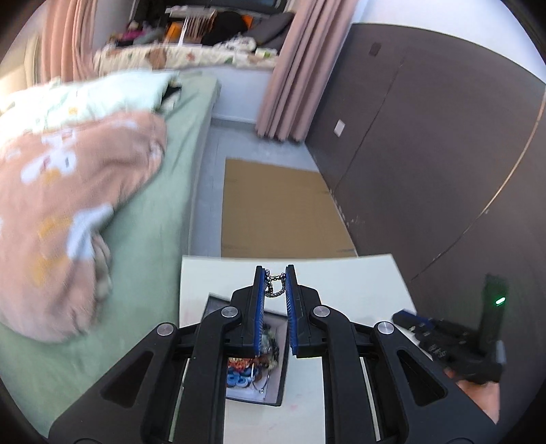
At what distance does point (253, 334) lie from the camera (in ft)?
0.22

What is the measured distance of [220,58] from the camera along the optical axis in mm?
1166

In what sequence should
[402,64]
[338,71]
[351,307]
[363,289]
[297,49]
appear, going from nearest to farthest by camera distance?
[351,307] < [363,289] < [402,64] < [297,49] < [338,71]

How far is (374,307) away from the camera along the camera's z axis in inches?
13.32

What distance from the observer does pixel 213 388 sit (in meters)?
0.04

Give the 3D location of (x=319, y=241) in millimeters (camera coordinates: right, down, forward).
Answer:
(236, 113, 1049)

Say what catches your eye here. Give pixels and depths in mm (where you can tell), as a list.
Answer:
- chain (275, 289)
- box (276, 389): 179 mm

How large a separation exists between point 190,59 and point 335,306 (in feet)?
5.54

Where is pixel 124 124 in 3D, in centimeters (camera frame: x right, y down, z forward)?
(-35.7, -22.6, 37.2)

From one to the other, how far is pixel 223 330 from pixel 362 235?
109.0 cm

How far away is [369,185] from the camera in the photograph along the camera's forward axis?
1.00 m

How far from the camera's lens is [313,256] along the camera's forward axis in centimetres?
97.8

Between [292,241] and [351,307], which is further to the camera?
[292,241]

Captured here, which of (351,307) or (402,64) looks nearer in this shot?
(351,307)

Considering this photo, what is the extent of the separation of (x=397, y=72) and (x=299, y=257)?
109.7 centimetres

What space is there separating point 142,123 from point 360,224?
1.06m

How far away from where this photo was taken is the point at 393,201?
84.5 centimetres

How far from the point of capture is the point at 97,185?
0.28 metres
